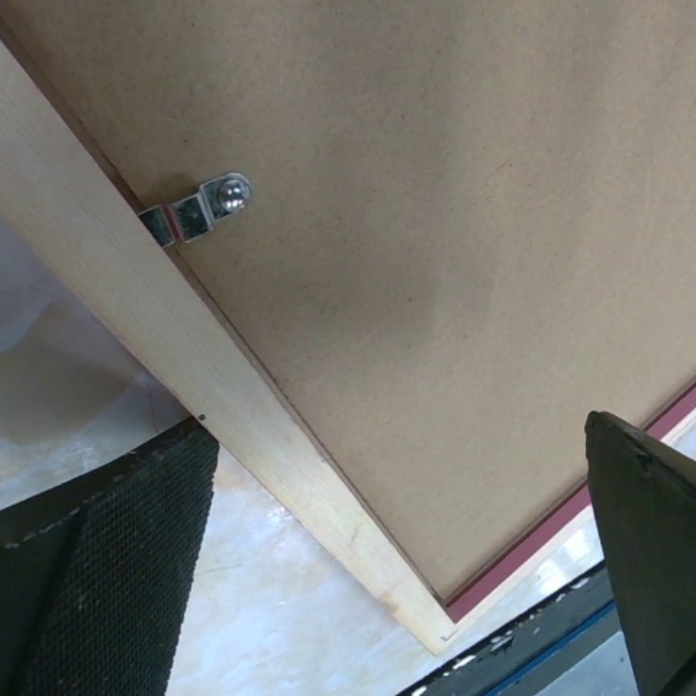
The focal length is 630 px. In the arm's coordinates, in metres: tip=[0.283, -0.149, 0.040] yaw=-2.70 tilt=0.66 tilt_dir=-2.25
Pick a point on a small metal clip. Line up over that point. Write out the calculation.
Small metal clip: pixel (180, 221)
Spot straight below the gripper: (352, 381)
Error right in the image ≈ -0.037 m
Error up in the image ≈ 0.054 m
Image right, in the arm's axes = (cos(yaw), sin(yaw)) = (cos(-2.70), sin(-2.70)) = (-0.904, -0.427)
Image up, in the arm's axes = (-sin(yaw), cos(yaw)) = (0.427, -0.904)
Move = error right · image right + error up · image up = -0.037 · (-0.904, -0.427) + 0.054 · (0.427, -0.904) = (0.057, -0.033) m
Target = tip + move = (0.283, -0.149) + (0.057, -0.033) = (0.340, -0.182) m
Length of the move = √(0.057² + (-0.033)²) = 0.066 m
Lined up before moving (within 0.02 m)? 0.066 ≥ 0.02, so no
